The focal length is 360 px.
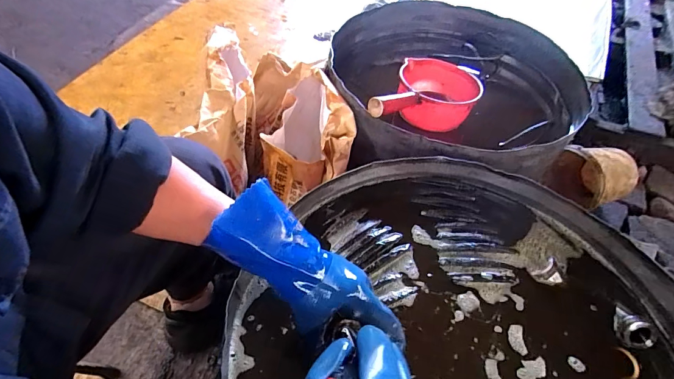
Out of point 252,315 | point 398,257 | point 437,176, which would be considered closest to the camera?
point 252,315

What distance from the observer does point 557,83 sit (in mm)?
808

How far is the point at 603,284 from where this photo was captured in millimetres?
479

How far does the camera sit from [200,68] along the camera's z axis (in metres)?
1.23

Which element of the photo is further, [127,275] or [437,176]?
[437,176]

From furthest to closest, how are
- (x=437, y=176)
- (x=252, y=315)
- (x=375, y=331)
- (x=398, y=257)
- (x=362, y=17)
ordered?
1. (x=362, y=17)
2. (x=437, y=176)
3. (x=398, y=257)
4. (x=252, y=315)
5. (x=375, y=331)

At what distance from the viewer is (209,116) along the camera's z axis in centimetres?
67.3

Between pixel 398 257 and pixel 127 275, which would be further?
pixel 398 257

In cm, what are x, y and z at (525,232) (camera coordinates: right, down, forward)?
(27.9, 6.4, 52.6)

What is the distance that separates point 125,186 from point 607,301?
0.58 meters

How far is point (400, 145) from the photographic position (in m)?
0.61

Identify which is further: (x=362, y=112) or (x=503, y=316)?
(x=362, y=112)

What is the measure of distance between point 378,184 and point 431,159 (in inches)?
3.60

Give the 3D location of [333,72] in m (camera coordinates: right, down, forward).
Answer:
(-0.006, -0.222, 0.677)

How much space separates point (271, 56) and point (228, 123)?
0.769 ft

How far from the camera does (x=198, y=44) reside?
4.380 feet

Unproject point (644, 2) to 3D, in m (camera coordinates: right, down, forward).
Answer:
(1.047, -0.636, 1.209)

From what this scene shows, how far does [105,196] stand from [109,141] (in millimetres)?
54

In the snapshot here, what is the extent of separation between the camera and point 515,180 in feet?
1.75

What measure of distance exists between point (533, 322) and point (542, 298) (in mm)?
38

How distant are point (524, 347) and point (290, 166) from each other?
0.46m

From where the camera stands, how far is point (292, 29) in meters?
1.39

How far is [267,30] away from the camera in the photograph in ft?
4.60
